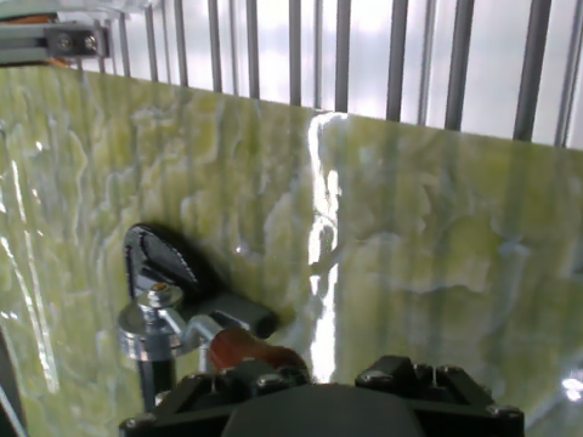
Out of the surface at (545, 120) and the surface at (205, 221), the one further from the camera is the surface at (205, 221).
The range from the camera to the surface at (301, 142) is 15.9 inches.
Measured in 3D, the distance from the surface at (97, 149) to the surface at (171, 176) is 5.1 inches.
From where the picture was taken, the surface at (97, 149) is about 24.2 inches away.
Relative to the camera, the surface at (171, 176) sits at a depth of 21.0 inches.
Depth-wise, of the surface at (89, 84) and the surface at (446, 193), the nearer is the surface at (446, 193).
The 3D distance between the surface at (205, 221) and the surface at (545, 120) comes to 12.8 inches.
